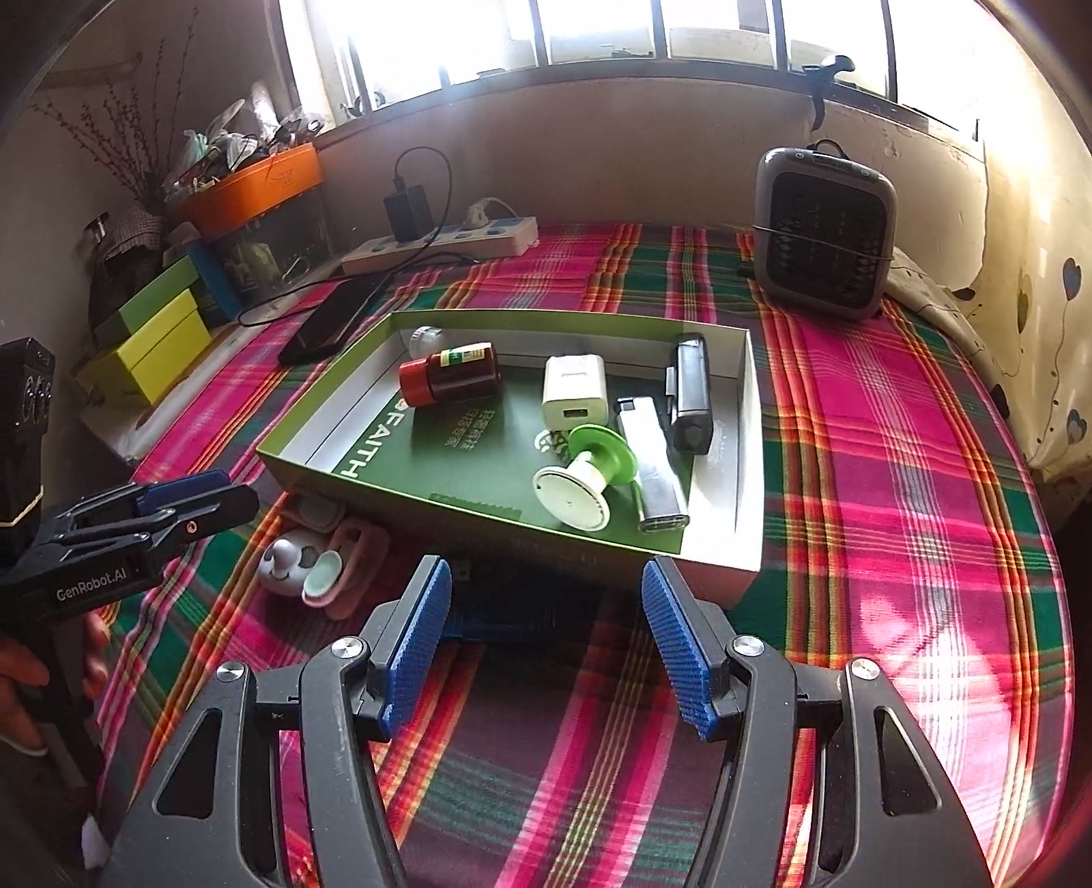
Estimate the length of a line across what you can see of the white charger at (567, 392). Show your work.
True size ≈ 3.1 cm
Opposite edges: (543, 394), (606, 391)
Size in pixels = sqrt((606 - 543)^2 + (394 - 391)^2) = 63 px
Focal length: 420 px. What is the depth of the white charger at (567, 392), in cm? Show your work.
Distance from the camera = focal length * true size / size in pixels = 420 * 3.1 / 63 = 20.7 cm
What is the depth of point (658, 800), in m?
0.101
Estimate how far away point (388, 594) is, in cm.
17.0
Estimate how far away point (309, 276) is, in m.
0.535
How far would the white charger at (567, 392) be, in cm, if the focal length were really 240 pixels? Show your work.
Distance from the camera = focal length * true size / size in pixels = 240 * 3.1 / 63 = 11.8 cm
